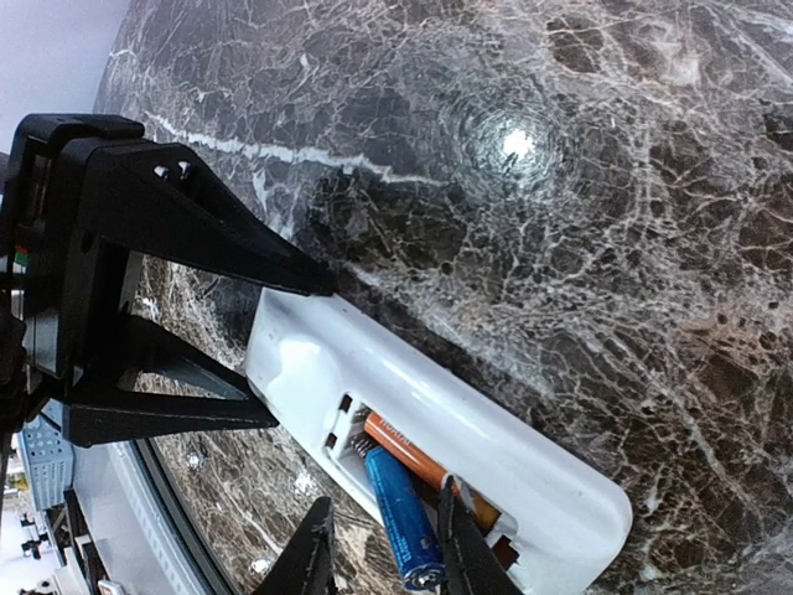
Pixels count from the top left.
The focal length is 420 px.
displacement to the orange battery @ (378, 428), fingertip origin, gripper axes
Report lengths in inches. 0.1 inches left, 0.4 inches up, 0.8 inches forward
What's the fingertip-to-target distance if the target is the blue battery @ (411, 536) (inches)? 0.4 inches
